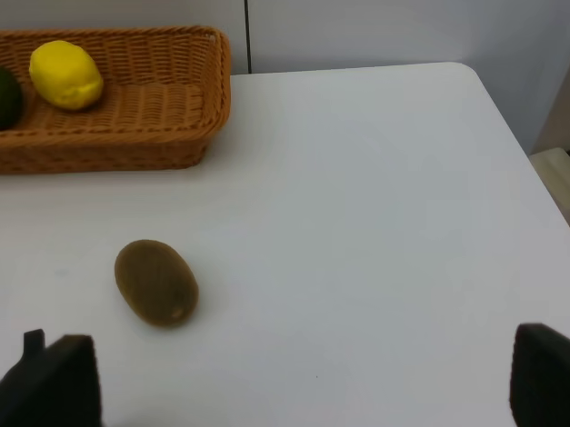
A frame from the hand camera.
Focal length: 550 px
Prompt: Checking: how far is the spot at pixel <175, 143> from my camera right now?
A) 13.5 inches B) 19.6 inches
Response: B

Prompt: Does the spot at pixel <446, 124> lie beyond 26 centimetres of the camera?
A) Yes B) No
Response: A

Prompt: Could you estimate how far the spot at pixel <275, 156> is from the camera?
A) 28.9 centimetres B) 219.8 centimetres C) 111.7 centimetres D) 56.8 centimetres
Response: D

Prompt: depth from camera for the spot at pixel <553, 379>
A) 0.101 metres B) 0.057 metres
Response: A

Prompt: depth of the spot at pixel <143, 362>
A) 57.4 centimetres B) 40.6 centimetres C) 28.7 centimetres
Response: B

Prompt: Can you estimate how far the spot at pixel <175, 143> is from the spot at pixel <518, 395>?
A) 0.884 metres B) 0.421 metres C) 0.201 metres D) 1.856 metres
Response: B

